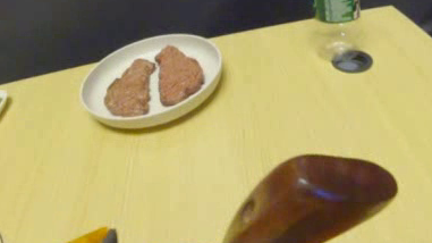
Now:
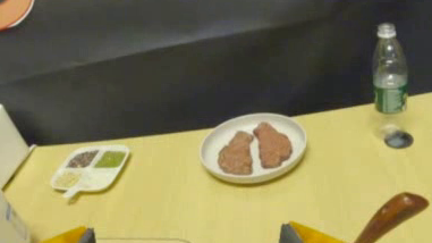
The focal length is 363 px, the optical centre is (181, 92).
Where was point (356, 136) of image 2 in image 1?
[293, 58]
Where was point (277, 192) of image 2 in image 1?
[179, 137]
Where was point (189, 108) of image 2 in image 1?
[84, 36]
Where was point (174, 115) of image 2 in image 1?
[68, 51]
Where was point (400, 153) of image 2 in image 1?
[355, 79]
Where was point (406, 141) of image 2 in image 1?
[362, 63]
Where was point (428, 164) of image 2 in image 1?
[394, 92]
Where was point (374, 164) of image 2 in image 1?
[318, 93]
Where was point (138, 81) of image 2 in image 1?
[23, 13]
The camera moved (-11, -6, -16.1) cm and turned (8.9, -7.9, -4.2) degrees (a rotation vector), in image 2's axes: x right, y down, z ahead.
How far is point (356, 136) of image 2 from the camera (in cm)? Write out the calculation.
In image 1: (293, 58)
Lens distortion: too large to triangulate
Depth by eye ≈ 62.5 cm
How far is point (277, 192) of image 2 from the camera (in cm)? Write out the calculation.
In image 1: (179, 137)
Lens distortion: too large to triangulate
Depth by eye ≈ 55.6 cm
